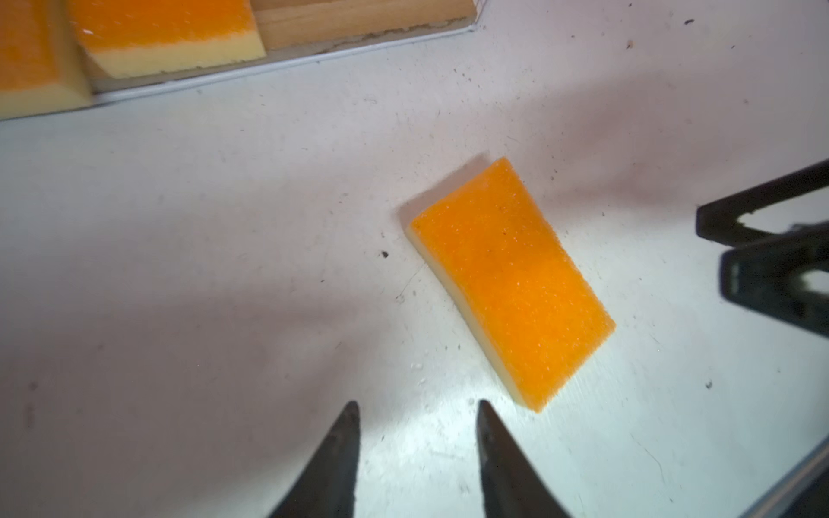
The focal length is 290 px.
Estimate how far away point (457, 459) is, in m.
0.158
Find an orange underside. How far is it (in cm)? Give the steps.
Position in the image: (485, 232)
Endpoints: (456, 190), (575, 371)
Size in pixels = sqrt((575 - 456)^2 + (371 - 190)^2) = 217 px
True size ≈ 11.5 cm
Distance = focal length * true size / size in pixels = 290 * 11.5 / 217 = 15.4 cm
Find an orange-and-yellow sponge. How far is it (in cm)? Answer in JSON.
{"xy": [136, 36], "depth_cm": 12.6}
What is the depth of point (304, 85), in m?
0.171
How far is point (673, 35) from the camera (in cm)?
25.2
